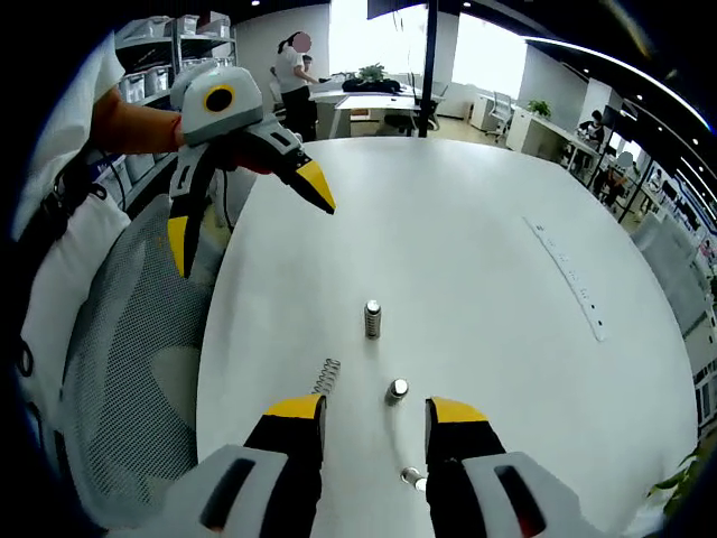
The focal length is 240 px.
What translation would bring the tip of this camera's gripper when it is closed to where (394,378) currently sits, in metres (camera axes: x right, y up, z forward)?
(0.022, -0.031, 0.104)

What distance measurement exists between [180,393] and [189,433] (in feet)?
0.175

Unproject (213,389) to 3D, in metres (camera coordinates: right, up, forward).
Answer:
(-0.176, -0.116, 0.209)

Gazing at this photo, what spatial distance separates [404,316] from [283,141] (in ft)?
0.742

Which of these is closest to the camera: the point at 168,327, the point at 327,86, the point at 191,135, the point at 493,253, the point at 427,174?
the point at 191,135

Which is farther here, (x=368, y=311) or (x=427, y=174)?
(x=427, y=174)

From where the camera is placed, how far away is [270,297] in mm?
286

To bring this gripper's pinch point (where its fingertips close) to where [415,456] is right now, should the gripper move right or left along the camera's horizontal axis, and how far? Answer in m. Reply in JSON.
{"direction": "right", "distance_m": 0.040}

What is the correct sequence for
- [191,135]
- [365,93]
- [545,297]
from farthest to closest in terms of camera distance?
1. [365,93]
2. [545,297]
3. [191,135]

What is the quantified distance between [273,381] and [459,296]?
0.244m

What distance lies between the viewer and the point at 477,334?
0.847 feet

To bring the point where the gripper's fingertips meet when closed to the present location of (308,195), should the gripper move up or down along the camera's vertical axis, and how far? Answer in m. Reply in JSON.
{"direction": "up", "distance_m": 0.139}

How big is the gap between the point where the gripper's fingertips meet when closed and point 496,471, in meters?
0.086

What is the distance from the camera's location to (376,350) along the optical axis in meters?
0.248

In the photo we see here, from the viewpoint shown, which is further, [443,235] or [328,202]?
[443,235]

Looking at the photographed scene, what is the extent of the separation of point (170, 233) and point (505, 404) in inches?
14.01

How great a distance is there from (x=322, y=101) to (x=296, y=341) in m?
2.069

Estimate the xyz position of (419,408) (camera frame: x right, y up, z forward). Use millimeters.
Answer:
(50, -120, 210)

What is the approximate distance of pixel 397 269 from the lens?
0.315 metres

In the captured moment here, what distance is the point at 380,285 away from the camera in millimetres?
299

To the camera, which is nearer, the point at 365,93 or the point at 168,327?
the point at 168,327

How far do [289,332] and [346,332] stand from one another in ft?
0.216

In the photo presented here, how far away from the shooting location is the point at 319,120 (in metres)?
2.124

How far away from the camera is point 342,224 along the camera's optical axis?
14.52 inches

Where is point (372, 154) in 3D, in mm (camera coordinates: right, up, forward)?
(9, 344, 547)

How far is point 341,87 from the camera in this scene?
1.742 metres

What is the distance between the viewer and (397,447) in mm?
187
